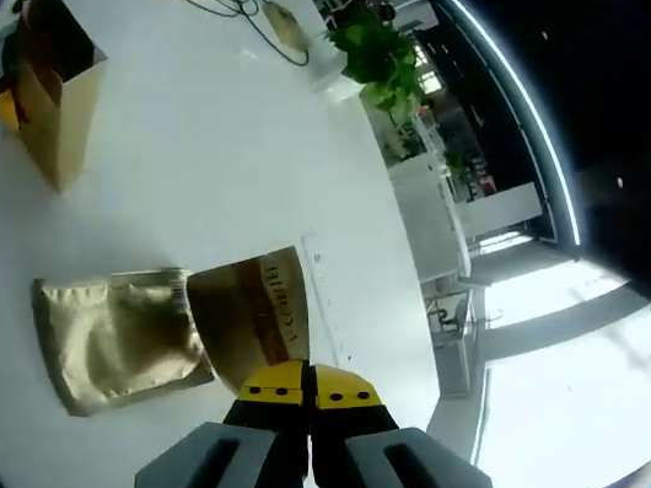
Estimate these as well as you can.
Tell me the distance from the camera to the point at <409, 175>. Round it.
Answer:
9 feet
distance from camera to the point at <448, 74>? Round it.
Answer:
13 feet
Pick the farther one: the point at <221, 101> or the point at <444, 60>.
Answer:
The point at <444, 60>
Please tell me the depth of the point at <510, 128> as seen from the camera. Round it.
Answer:
12 feet
From this vantage point, how far off is the point at <435, 382>? Round it.
Answer:
3 feet
